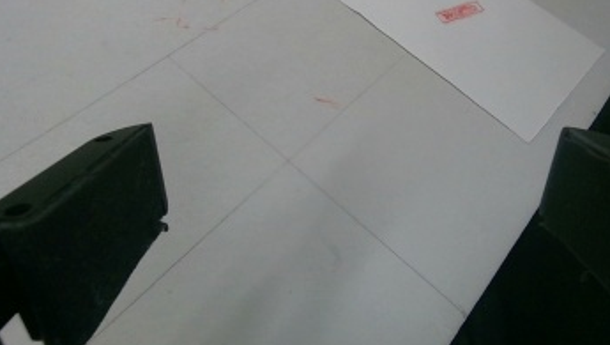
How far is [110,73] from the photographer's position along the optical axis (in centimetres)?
20.7

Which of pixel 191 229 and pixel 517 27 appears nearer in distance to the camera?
pixel 191 229

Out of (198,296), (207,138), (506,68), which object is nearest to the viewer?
(198,296)

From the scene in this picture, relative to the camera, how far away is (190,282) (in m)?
0.16

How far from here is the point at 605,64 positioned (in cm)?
23.6

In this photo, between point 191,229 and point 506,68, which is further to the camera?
point 506,68

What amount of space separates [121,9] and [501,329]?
26.4cm

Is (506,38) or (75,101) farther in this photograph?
(506,38)

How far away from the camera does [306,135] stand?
198 millimetres

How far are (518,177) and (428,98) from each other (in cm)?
6.5

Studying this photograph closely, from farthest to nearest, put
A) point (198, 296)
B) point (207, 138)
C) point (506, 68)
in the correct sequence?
point (506, 68)
point (207, 138)
point (198, 296)

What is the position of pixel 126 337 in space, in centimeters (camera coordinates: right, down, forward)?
(-6.9, 6.4, 15.2)

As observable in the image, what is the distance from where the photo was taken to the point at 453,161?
7.73 inches

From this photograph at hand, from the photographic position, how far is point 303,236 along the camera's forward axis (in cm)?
17.4

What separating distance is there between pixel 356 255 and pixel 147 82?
0.14 metres

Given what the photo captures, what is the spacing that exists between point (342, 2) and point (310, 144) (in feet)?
0.35

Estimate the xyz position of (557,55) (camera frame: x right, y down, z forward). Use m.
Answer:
(0.163, -0.075, 0.236)

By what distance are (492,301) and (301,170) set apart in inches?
4.34

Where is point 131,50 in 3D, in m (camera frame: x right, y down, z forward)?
(-0.094, -0.067, 0.214)

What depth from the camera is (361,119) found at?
0.670ft

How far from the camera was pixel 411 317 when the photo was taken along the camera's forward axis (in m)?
0.16

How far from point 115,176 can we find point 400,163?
5.74 inches

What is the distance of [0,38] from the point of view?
0.694 ft
